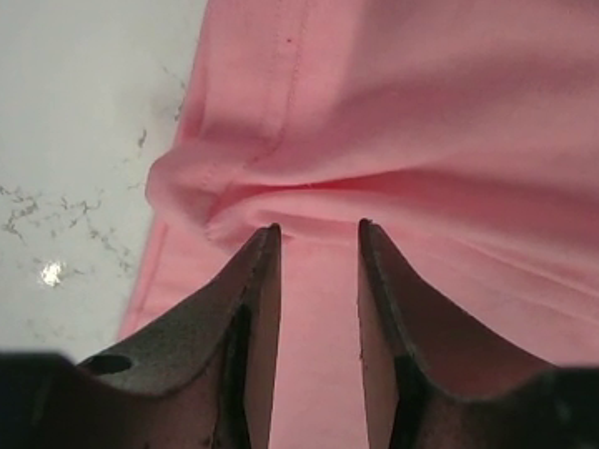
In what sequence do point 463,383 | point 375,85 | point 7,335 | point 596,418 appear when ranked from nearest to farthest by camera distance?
point 596,418 < point 463,383 < point 375,85 < point 7,335

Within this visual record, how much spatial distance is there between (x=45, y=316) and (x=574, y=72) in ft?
0.740

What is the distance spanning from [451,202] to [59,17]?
0.121 metres

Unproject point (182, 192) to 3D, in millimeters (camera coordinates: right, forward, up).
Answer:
(-32, 182, 9)

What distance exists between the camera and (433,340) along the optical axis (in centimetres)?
8.6

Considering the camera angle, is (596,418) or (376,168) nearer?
(596,418)

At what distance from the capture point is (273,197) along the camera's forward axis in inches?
7.03

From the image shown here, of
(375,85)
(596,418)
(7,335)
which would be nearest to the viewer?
(596,418)

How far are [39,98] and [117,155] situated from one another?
2.9cm

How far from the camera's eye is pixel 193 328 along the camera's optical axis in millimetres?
91

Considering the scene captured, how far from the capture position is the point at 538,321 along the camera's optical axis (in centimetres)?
21.7

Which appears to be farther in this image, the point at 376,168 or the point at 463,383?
the point at 376,168

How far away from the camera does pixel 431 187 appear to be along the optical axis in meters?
0.177

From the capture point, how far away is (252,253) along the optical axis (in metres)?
0.127

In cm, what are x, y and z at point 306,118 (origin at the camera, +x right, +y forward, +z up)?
(0.2, 17.6, 2.9)

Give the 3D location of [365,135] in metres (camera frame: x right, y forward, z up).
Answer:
(0.017, 0.169, 0.023)

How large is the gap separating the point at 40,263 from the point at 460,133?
171 mm

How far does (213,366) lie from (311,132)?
0.358 ft

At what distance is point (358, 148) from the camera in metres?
0.170

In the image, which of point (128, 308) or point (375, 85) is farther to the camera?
point (128, 308)

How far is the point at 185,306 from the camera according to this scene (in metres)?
0.100

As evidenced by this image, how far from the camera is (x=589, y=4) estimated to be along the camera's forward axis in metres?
0.142

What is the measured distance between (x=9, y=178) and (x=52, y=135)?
31 millimetres
